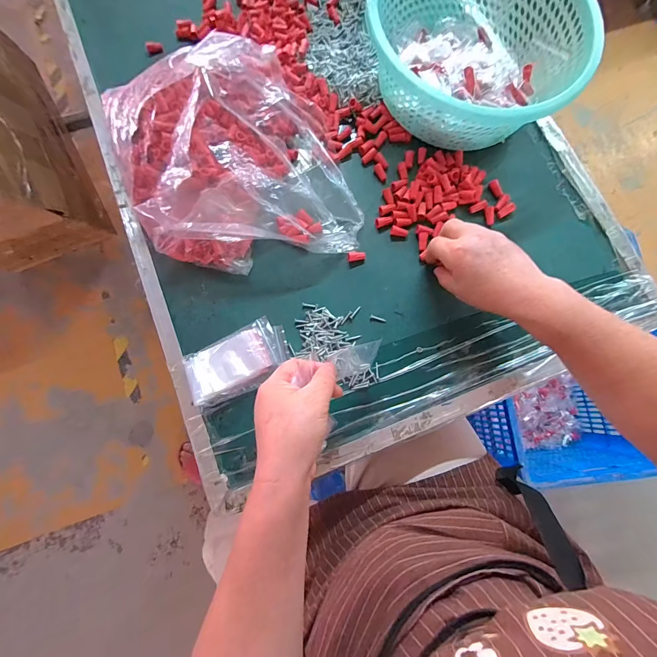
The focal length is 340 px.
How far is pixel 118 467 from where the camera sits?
109.5 centimetres

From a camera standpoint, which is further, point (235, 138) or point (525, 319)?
point (235, 138)

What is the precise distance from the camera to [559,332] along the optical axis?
1.035ft

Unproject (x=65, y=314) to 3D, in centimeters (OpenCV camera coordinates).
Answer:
(-96.6, -5.1, 125.5)

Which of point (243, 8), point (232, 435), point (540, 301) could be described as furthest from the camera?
point (243, 8)

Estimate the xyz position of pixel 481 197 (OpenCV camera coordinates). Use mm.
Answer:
(206, -177, 459)

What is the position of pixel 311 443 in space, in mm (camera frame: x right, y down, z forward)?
(-13, 92, 275)

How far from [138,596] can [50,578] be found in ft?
0.851

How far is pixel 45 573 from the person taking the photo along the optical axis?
1002mm

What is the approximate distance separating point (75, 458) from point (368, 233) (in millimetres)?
1210

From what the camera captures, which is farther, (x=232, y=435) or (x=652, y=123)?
(x=652, y=123)

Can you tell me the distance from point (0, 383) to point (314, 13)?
1.466m

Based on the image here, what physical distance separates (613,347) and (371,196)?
31.9 centimetres

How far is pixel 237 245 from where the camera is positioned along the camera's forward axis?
426 millimetres

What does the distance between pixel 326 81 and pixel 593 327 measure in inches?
18.04

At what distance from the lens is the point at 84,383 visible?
126.8 cm

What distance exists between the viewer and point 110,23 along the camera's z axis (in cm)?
54.1

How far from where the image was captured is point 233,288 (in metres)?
0.434

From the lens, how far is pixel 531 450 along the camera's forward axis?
1.089 metres

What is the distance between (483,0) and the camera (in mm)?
478

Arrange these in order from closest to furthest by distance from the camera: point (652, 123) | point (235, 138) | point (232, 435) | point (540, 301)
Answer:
point (540, 301) → point (232, 435) → point (235, 138) → point (652, 123)

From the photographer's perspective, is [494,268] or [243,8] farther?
[243,8]

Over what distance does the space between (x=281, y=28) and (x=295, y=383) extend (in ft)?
1.735
